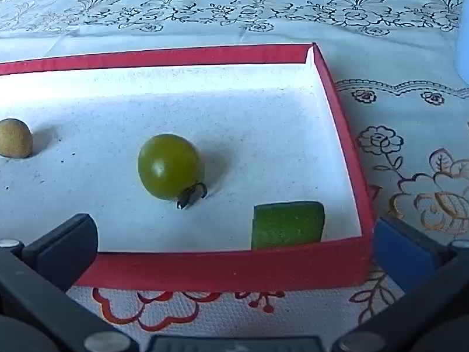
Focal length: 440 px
Picture-wise, does getting the green fruit located at 168,160 to the green chunk require moving it down or up?
down

If the green chunk stays put, which way does the green fruit located at 168,160 go to reach it, right or left?
right

Please say whether the green fruit located at 168,160 is too wide for gripper fingers that open to 0.073 meters.
No

